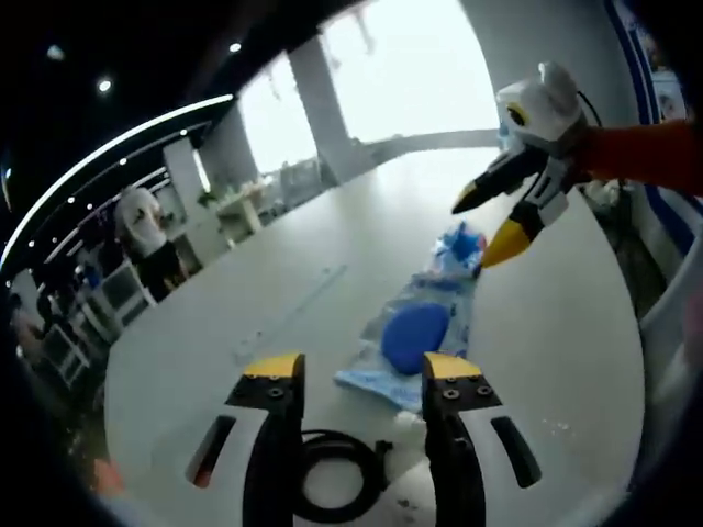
Q1. Camera distance of pixel x=183, y=244? I need it in m.
A1. 2.3

Q2. For this image, determine the depth of pixel x=222, y=119. I need it in m.
A2. 3.8

Q3. What's the camera's distance to pixel x=441, y=336? I need it in m.
A3. 0.3

Q4. Find the depth of pixel x=298, y=88. I need it in m.
A4. 2.6

Q5. What distance is pixel x=350, y=101 from the camera at? I need it in m.
A5. 2.3

Q6. Estimate depth: pixel x=298, y=70. I need it in m.
A6. 2.4

Q7. I need to know: is pixel x=325, y=187 over 6 meters from the camera? Reply YES or NO.
A7. NO.

